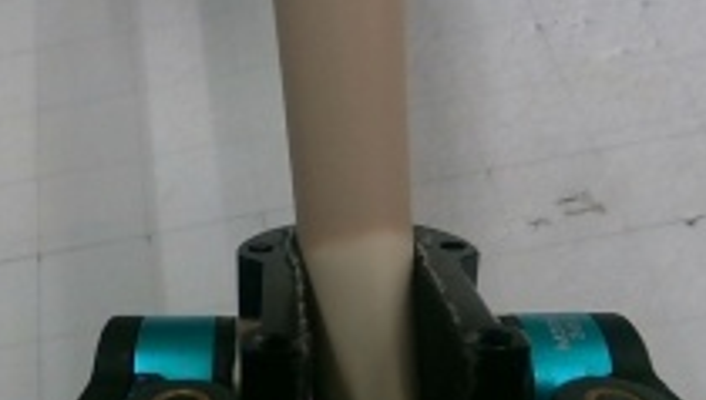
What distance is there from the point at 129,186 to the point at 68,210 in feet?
0.046

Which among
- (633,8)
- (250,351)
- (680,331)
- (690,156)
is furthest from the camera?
(633,8)

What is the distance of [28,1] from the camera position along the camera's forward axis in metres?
0.188

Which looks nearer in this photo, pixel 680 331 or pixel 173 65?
pixel 680 331

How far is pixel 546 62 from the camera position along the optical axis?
174 mm

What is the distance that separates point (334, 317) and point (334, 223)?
0.037ft

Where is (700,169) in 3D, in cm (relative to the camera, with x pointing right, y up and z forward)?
(7.1, 0.6, 15.8)

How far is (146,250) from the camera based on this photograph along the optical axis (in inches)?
5.87

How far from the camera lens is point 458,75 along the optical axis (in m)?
0.172

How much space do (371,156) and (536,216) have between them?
0.252 feet

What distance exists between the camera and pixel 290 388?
0.075 metres

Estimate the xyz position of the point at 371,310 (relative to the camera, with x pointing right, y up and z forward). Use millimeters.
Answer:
(2, -13, 87)

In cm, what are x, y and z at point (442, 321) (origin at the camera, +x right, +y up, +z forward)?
(1.0, -1.4, 8.2)

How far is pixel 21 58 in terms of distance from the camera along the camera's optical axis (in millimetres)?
177

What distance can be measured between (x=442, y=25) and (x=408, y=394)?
115 millimetres

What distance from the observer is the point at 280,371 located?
0.245 feet

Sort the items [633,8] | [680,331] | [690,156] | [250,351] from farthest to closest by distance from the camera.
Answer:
[633,8] → [690,156] → [680,331] → [250,351]

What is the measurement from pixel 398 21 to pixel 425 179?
76 millimetres

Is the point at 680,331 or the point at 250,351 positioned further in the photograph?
the point at 680,331

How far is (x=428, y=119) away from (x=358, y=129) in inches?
3.34

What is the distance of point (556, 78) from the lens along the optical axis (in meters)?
0.171

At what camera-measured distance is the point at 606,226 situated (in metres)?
0.152
